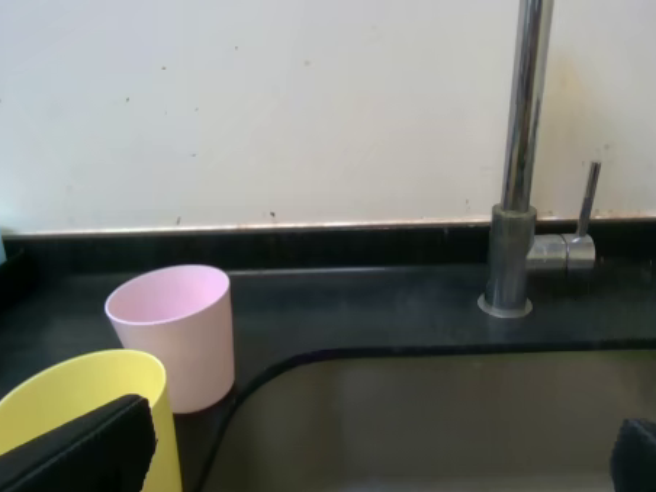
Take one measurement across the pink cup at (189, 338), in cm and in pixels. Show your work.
True size ≈ 9.9 cm
Edges: (155, 271), (219, 398)
Size in the image = √((219 − 155)² + (398 − 271)²) = 142 px
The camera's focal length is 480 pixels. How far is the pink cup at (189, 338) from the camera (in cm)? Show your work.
Distance from the camera = focal length × true size ÷ size in the image = 480 × 9.9 ÷ 142 = 33.5 cm
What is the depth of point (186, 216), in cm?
43.3
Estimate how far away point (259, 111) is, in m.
0.395
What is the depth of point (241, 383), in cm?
31.7
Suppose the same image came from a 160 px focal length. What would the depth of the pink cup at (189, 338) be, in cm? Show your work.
Distance from the camera = focal length × true size ÷ size in the image = 160 × 9.9 ÷ 142 = 11.2 cm
